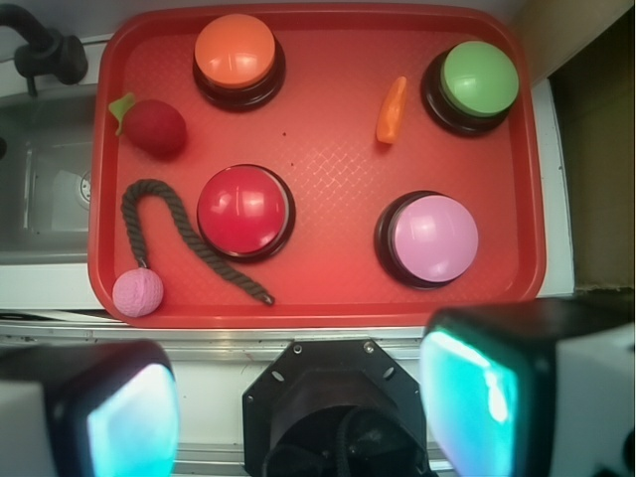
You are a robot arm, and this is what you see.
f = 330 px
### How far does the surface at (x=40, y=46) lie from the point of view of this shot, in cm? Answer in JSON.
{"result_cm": 27.3}

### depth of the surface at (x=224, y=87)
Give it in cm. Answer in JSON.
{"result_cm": 29.0}

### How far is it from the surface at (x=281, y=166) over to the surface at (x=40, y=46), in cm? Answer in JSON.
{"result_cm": 25.3}

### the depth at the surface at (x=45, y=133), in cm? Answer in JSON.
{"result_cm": 30.7}

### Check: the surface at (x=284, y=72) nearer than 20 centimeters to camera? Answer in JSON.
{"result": false}

